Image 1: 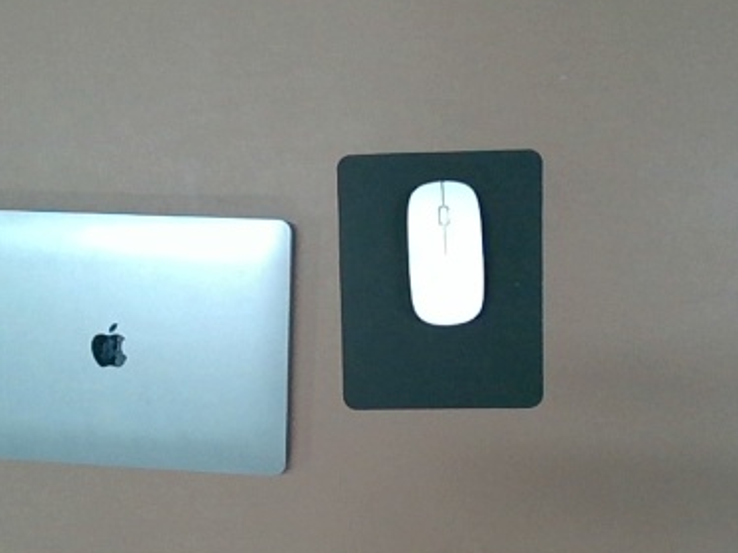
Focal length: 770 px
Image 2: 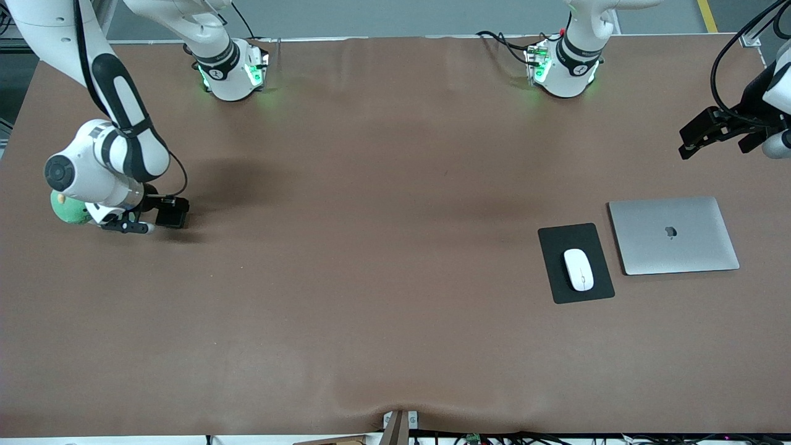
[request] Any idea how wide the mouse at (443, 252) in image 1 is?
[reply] 5.9 centimetres
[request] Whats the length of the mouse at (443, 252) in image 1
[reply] 11.4 centimetres
